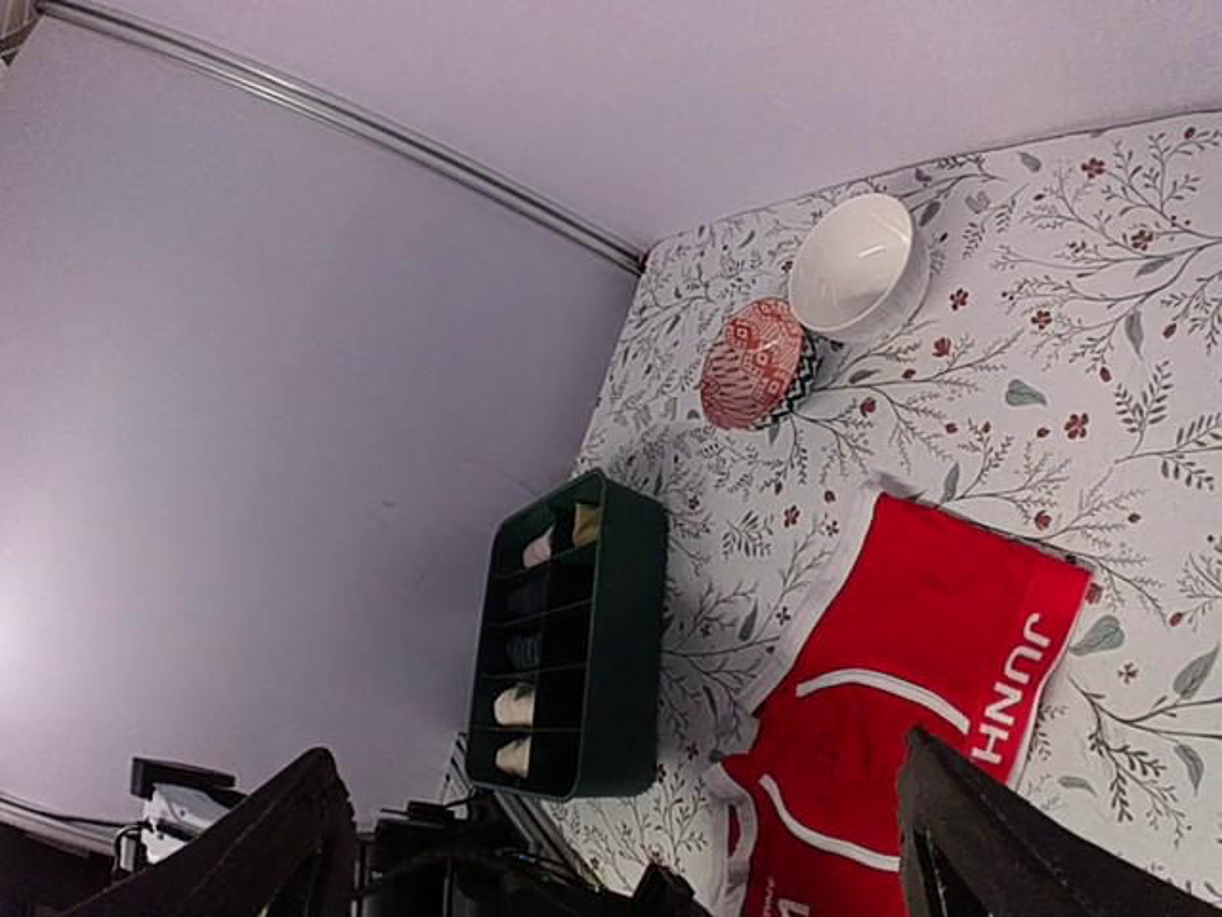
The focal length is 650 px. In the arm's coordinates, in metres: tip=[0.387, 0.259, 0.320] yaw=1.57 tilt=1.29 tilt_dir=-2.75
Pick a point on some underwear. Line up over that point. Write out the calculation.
Underwear: at (944, 619)
Going straight down, the gripper lands at: (1112, 763)
Error right in the picture ≈ -0.076 m
Error up in the picture ≈ 0.117 m
Picture right, in the arm's axes = (cos(yaw), sin(yaw)) = (cos(1.57), sin(1.57)) = (0.001, 1.000)
Picture up, in the arm's axes = (-sin(yaw), cos(yaw)) = (-1.000, 0.001)
Move = error right × picture right + error up × picture up = -0.076 × (0.001, 1.000) + 0.117 × (-1.000, 0.001) = (-0.117, -0.076) m
Goal = tip + move = (0.387, 0.259) + (-0.117, -0.076) = (0.270, 0.183) m
Length of the move = √((-0.117)² + (-0.076)²) = 0.140 m
Lined up already (within 0.02 m)? 0.140 ≥ 0.02, so no
